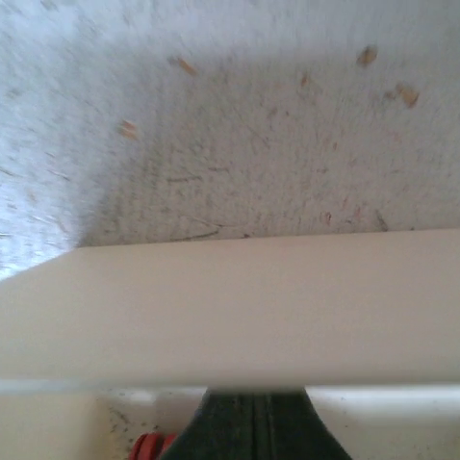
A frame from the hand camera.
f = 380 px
From the fingertips, the distance to the red spring comes to 5.6 cm.
